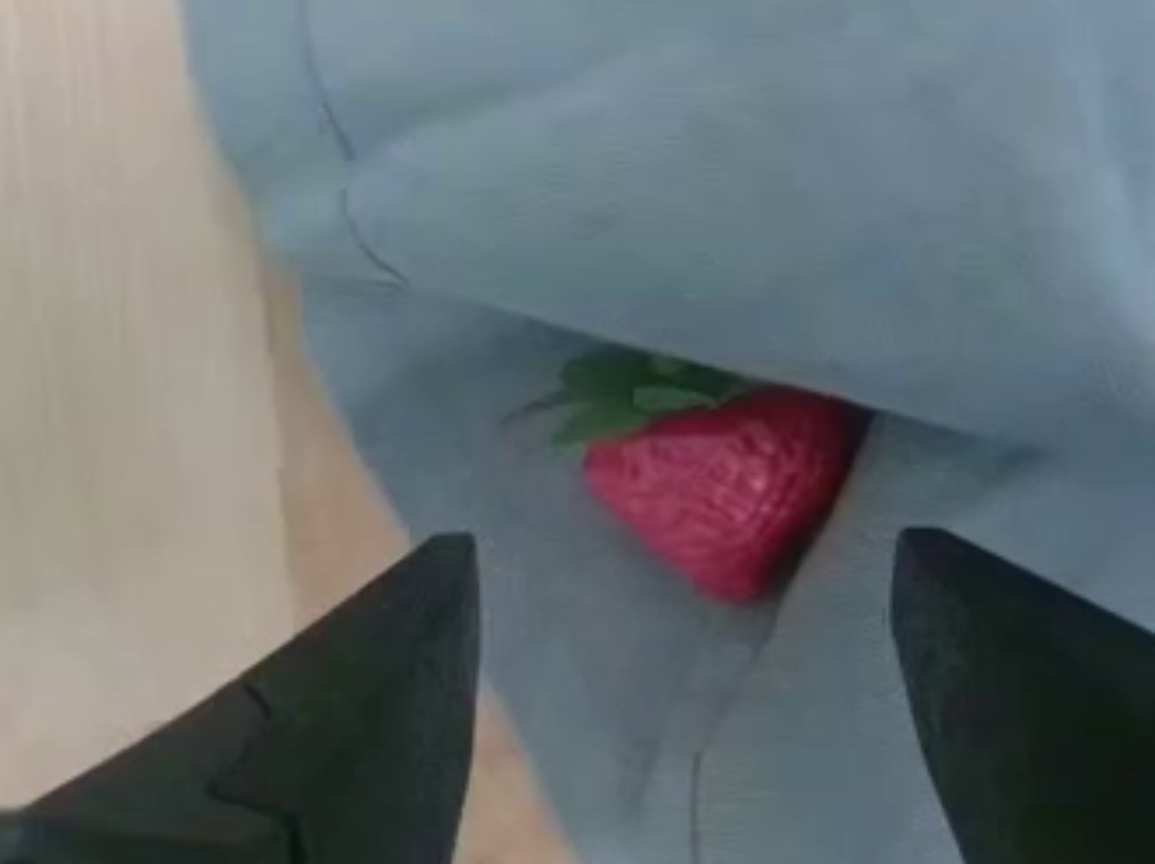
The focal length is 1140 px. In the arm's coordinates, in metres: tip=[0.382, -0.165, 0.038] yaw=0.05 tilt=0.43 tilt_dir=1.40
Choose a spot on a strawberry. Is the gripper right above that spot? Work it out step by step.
Strawberry: at (726, 480)
Spot straight below the gripper: (656, 553)
Gap right in the image ≈ 0.006 m
Gap up in the image ≈ 0.008 m
Image right, in the arm's axes = (cos(yaw), sin(yaw)) = (cos(0.05), sin(0.05)) = (0.999, 0.050)
Image up, in the arm's axes = (-sin(yaw), cos(yaw)) = (-0.050, 0.999)
Move = gap right × image right + gap up × image up = 0.006 × (0.999, 0.050) + 0.008 × (-0.050, 0.999) = (0.006, 0.008) m
Target = tip + move = (0.382, -0.165) + (0.006, 0.008) = (0.388, -0.157) m
Distance to move = √(0.006² + 0.008²) = 0.010 m
Lined up (within 0.02 m)? 0.010 < 0.02, so yes
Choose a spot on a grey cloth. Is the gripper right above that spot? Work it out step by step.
Grey cloth: at (929, 131)
Spot straight below the gripper: (656, 553)
Gap right in the image ≈ 0.018 m
Gap up in the image ≈ 0.039 m
Image right, in the arm's axes = (cos(yaw), sin(yaw)) = (cos(0.05), sin(0.05)) = (0.999, 0.050)
Image up, in the arm's axes = (-sin(yaw), cos(yaw)) = (-0.050, 0.999)
Move = gap right × image right + gap up × image up = 0.018 × (0.999, 0.050) + 0.039 × (-0.050, 0.999) = (0.016, 0.040) m
Target = tip + move = (0.382, -0.165) + (0.016, 0.040) = (0.398, -0.125) m
Distance to move = √(0.016² + 0.040²) = 0.043 m
Lined up (within 0.02 m)? 0.043 ≥ 0.02, so no
